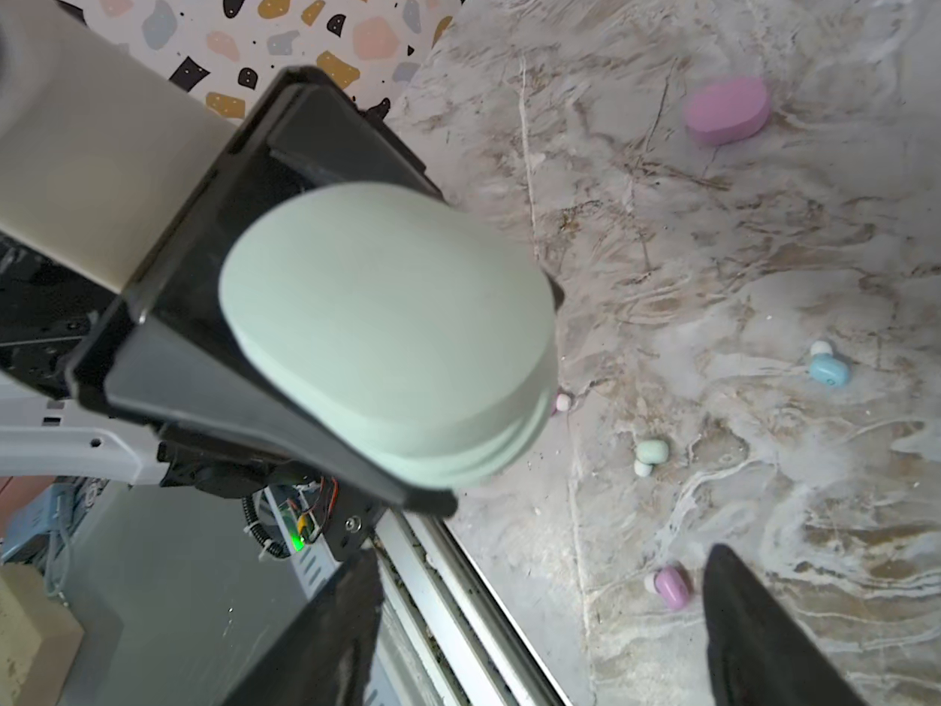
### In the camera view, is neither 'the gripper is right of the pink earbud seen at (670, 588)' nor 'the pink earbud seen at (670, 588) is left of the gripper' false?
no

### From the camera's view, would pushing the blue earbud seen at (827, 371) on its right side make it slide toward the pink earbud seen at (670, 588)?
yes

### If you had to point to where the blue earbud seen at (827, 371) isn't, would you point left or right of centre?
left

